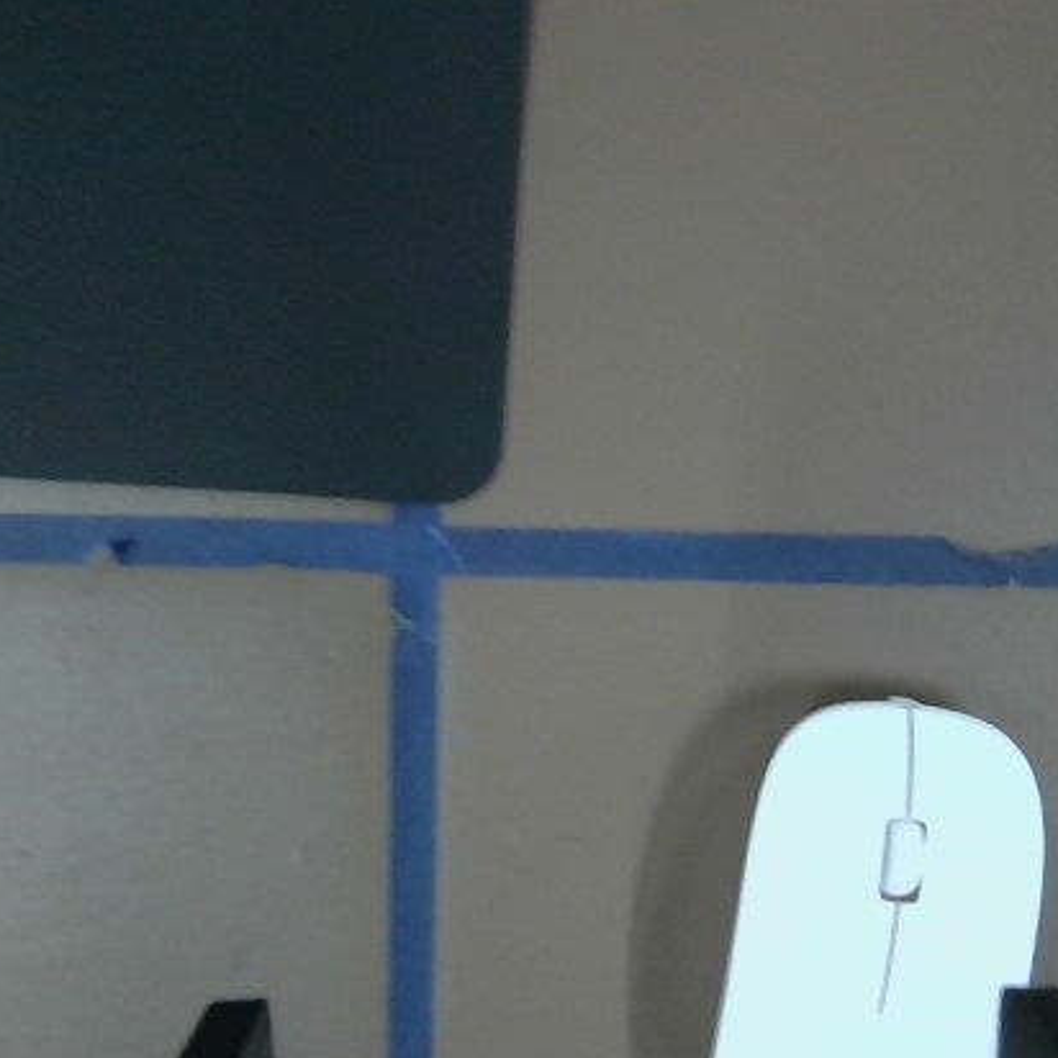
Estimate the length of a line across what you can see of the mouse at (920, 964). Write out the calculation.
Physical span: about 5.7 cm
Edge pixels: (734, 932), (1025, 983)
Apparent span = sqrt((1025 - 734)^2 + (983 - 932)^2) = 295 px
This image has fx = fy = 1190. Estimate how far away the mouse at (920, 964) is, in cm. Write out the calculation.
Distance = focal length * physical span / apparent span = 1190 * 5.7 / 295 = 23.0 cm
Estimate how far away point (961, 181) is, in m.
0.217
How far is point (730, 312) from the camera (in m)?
0.222
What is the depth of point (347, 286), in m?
0.219
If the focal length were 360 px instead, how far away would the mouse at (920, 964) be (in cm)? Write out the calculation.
Distance = focal length * physical span / apparent span = 360 * 5.7 / 295 = 7.0 cm
